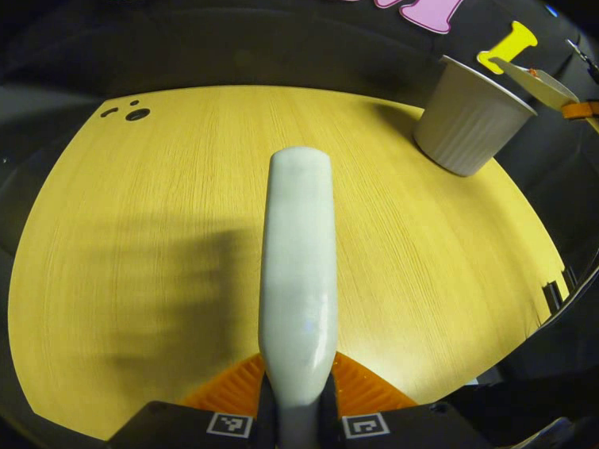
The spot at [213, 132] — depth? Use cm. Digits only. 38.4
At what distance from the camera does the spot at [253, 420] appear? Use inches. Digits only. 2.4
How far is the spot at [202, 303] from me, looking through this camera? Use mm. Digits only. 229
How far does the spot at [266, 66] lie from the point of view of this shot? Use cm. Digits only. 46.1
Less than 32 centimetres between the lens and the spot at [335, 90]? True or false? False
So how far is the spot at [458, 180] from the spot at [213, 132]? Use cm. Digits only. 47.2
